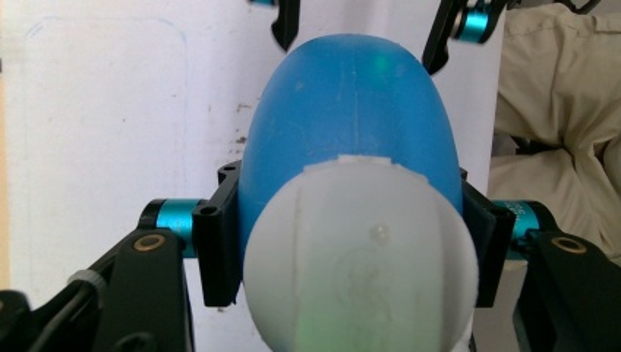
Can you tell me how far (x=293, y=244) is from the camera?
0.198ft

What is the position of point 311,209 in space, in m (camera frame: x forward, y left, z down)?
(0.062, 0.000, 0.006)

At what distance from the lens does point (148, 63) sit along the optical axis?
1.053 ft

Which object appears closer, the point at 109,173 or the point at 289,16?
the point at 289,16

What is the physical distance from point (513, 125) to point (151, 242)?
50.6cm

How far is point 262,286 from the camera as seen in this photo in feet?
0.20

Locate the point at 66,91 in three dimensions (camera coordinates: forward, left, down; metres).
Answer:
(0.331, 0.256, -0.089)

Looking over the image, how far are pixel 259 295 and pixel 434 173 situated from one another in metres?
0.05

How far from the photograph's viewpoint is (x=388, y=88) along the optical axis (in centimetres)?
8.3

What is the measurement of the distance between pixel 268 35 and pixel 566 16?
1.238 ft

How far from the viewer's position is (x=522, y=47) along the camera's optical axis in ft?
1.30

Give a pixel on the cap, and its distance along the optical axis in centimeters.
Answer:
(359, 257), 5.8 centimeters

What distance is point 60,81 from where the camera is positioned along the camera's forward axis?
0.33 meters

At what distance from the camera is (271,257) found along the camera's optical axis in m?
0.06

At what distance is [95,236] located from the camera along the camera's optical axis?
342 mm

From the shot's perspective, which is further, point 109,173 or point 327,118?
point 109,173

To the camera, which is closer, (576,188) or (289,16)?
(289,16)

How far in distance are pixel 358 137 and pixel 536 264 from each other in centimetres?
4.8
